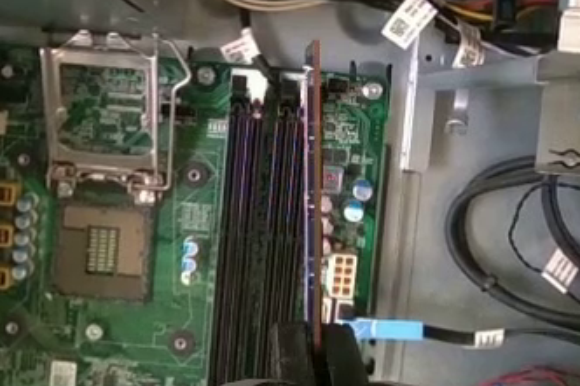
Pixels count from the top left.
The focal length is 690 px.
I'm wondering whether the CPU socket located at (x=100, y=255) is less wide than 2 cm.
no
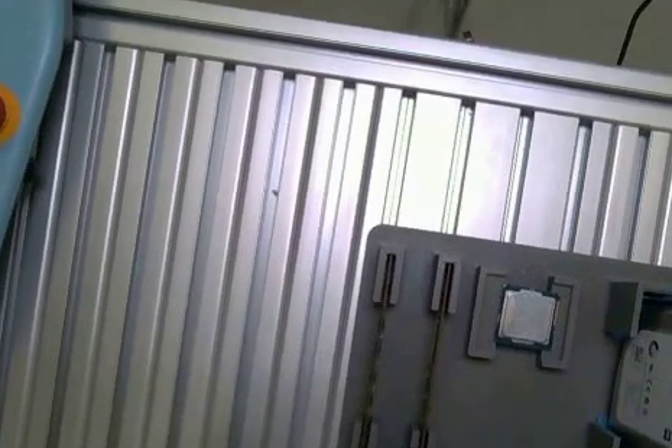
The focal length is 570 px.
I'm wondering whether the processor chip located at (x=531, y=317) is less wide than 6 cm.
yes
